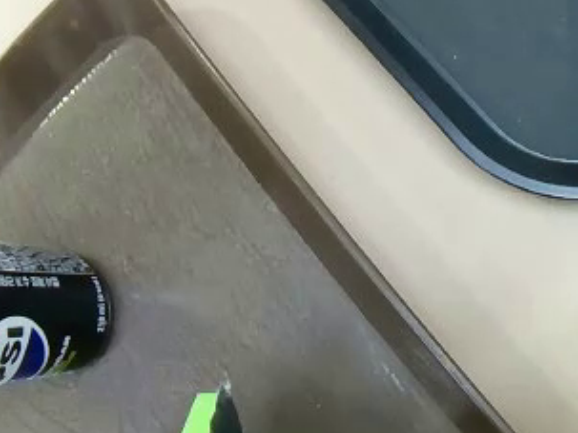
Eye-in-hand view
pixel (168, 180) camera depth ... 269 mm
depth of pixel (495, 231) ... 235 mm
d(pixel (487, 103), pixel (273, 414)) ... 139 mm
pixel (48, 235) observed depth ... 285 mm
